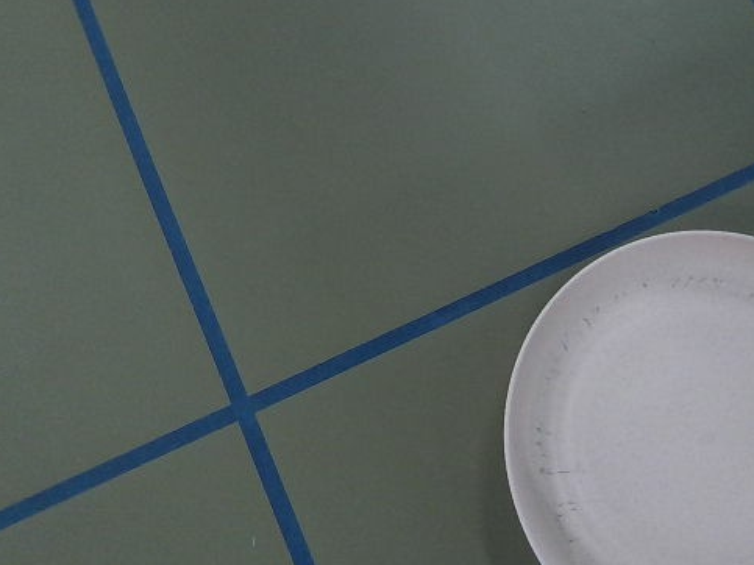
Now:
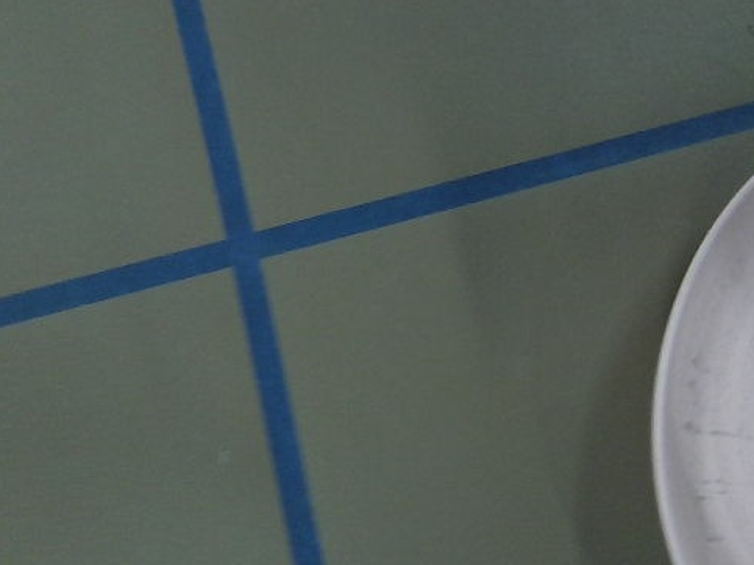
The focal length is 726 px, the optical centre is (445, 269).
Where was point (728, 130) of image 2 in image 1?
[538, 276]
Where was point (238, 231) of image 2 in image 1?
[237, 397]
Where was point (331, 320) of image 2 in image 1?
[306, 444]
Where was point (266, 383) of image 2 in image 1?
[270, 492]
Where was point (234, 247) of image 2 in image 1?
[237, 408]
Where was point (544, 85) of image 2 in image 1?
[417, 270]
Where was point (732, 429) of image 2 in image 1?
[572, 469]
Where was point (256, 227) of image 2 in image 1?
[249, 392]
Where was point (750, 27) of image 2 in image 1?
[541, 208]
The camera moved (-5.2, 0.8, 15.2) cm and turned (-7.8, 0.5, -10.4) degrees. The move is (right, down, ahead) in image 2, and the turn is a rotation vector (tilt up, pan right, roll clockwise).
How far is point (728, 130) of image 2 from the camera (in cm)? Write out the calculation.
Same point in image 1: (538, 276)
Lens distortion: small
Corrected for the turn = (538, 276) rotated by (7.8, -0.5, 10.4) degrees = (538, 194)
Parallax in x = 538 - 728 = -190 px
Pixels from centre = 538 - 445 = 93 px
Depth = (focal length * move right - pixels from centre * move ahead) / parallax = (726 * (-5.2) - 93 * 15.2) / (-190) = (-3775.2 - 1413.6) / (-190) = -5188.8 / (-190) = 27.3 cm
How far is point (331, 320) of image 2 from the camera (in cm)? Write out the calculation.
Same point in image 1: (306, 444)
Lens distortion: small
Corrected for the turn = (306, 444) rotated by (7.8, -0.5, 10.4) degrees = (282, 315)
Parallax in x = 282 - 331 = -49 px
Pixels from centre = 282 - 445 = -163 px
Depth = (focal length * move right - pixels from centre * move ahead) / parallax = (726 * (-5.2) - (-163) * 15.2) / (-49) = (-3775.2 - (-2477.6)) / (-49) = -1297.6 / (-49) = 26.5 cm
